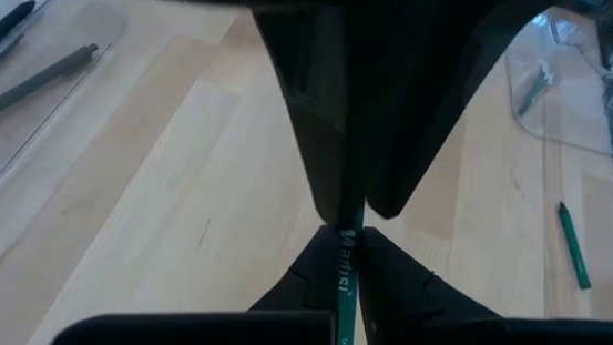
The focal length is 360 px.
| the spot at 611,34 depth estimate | 50.7 cm. |
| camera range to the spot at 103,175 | 30.4 cm. |
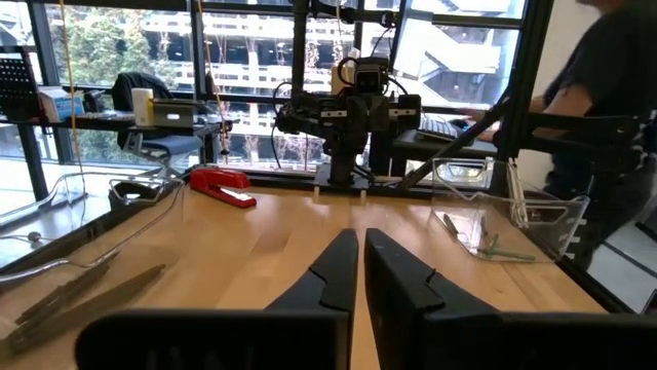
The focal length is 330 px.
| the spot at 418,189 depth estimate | 78.5 cm. |
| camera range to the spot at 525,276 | 47.7 cm. |
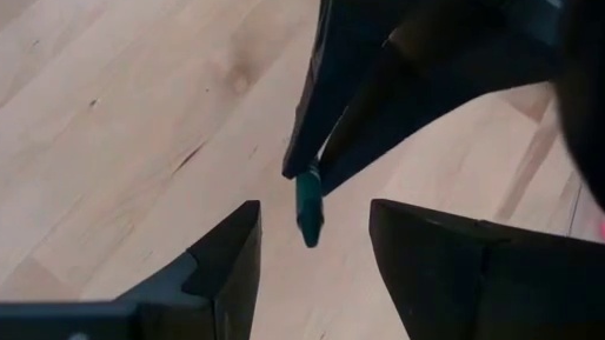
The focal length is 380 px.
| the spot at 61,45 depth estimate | 30.0 cm. |
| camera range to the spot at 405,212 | 9.5 cm. |
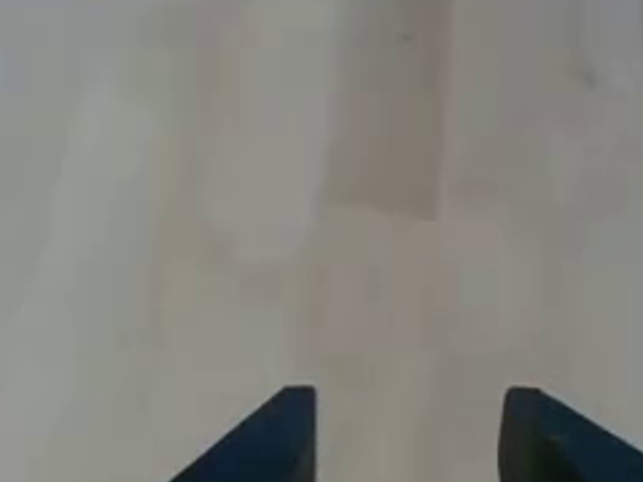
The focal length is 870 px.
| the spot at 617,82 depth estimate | 39.3 cm. |
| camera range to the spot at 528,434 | 9.2 cm. |
